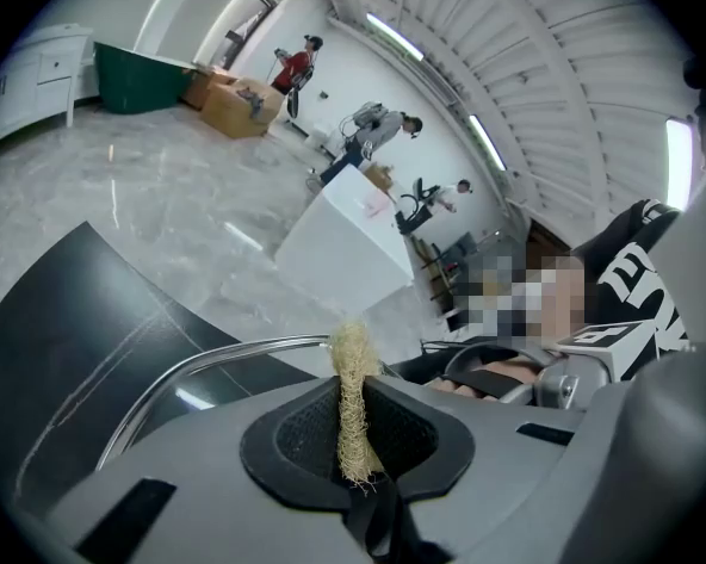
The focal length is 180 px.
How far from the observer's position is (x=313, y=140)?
3.153 metres

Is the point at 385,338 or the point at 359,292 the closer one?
the point at 359,292

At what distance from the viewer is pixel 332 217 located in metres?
0.922

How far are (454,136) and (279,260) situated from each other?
4.760 m

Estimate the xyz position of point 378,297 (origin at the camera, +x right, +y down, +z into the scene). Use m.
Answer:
(0.178, 0.107, 1.245)

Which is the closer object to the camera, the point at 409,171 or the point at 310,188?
the point at 310,188

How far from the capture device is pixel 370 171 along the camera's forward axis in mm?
3749

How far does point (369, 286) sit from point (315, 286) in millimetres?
364

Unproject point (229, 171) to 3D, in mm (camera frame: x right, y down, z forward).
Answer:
(-1078, -991, 1279)

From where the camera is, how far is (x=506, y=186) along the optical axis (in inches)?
130.74

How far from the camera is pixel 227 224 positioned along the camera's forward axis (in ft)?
3.341

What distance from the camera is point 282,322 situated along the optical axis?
3.162ft

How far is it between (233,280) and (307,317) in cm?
48.6

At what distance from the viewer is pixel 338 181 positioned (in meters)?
1.160

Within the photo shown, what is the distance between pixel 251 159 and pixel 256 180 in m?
0.433

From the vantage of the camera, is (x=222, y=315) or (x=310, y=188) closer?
(x=222, y=315)

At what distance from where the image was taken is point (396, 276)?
1.122 m
